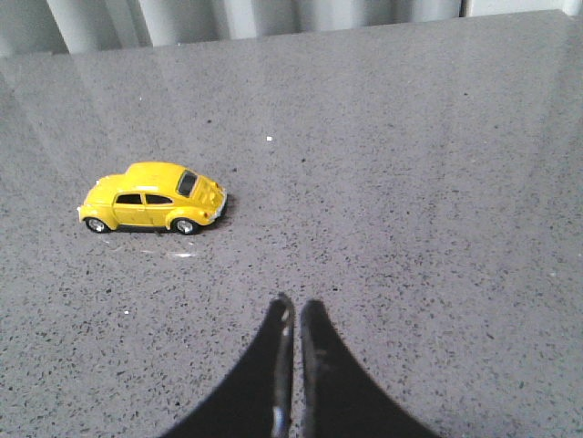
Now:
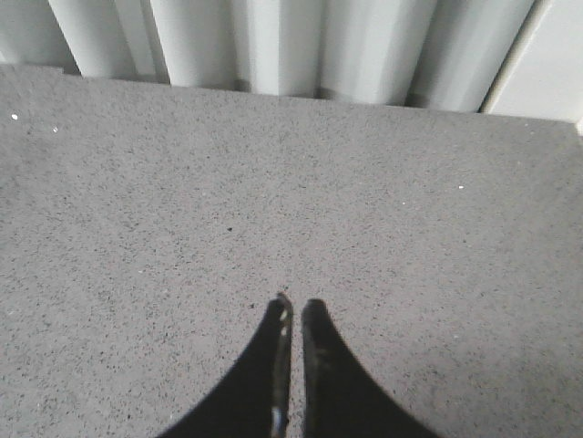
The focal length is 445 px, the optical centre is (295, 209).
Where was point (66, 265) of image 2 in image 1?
[34, 171]
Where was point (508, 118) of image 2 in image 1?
[492, 17]
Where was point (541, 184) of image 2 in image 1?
[540, 51]
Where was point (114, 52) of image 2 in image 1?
[98, 26]
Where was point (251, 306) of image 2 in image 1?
[234, 175]
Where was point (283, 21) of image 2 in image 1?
out of view
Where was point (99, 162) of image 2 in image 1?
[78, 101]
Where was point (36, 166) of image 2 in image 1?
[17, 112]
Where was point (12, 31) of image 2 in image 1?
[5, 21]
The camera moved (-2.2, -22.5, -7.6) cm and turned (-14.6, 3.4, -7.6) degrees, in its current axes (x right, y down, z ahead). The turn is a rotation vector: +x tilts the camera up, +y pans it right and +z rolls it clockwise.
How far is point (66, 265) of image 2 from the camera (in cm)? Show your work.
Match in image 1: (34, 171)
Lens distortion: small
Without the rotation = (34, 171) rotated by (14.6, -3.4, 7.6) degrees = (-6, 7)
Parallax in y = 7 − 265 = -258 px
Pixels from centre = 7 − 209 = -202 px
Depth = (focal length × move down − pixels from centre × move ahead) ÷ parallax = (445 × (-22.5) − (-202) × (-7.6)) ÷ (-258) = (-10012.5 − 1535.2) ÷ (-258) = -11547.7 ÷ (-258) = 44.8 cm
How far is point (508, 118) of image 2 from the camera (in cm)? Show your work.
Match in image 1: (492, 17)
Lens distortion: small
Without the rotation = (492, 17) rotated by (14.6, -3.4, 7.6) degrees = (522, -97)
Parallax in y = -97 − 118 = -215 px
Pixels from centre = -97 − 209 = -306 px
Depth = (focal length × move down − pixels from centre × move ahead) ÷ parallax = (445 × (-22.5) − (-306) × (-7.6)) ÷ (-215) = (-10012.5 − 2325.6) ÷ (-215) = -12338.1 ÷ (-215) = 57.4 cm
